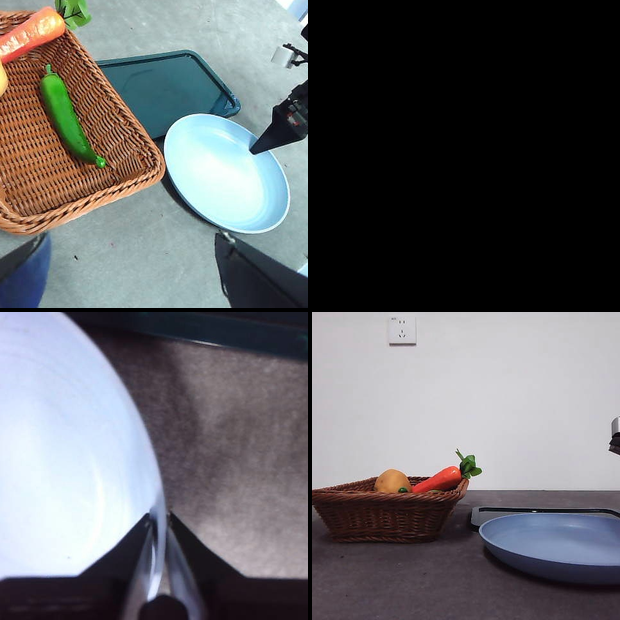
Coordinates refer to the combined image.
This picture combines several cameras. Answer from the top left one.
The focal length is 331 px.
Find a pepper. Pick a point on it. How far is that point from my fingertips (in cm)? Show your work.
Where the fingertips would meet: pixel (134, 241), depth ≈ 13.3 cm
Pepper: pixel (69, 117), depth ≈ 39.3 cm
Ahead = object depth - fingertip depth = 39.3 - 13.3 = 26.0 cm
Right of the fingertips ≈ -7.7 cm
Down from the fingertips ≈ -9.5 cm
Total distance = √(ahead² + right² + down²) = √(26.0² + (-7.7)² + (-9.5)²) = 28.7 cm
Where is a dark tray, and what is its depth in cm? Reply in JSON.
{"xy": [169, 86], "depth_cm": 56.0}
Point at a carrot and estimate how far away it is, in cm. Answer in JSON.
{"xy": [29, 34], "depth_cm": 41.0}
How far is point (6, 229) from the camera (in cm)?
27.4
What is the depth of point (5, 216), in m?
0.277
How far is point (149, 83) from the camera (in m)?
0.544
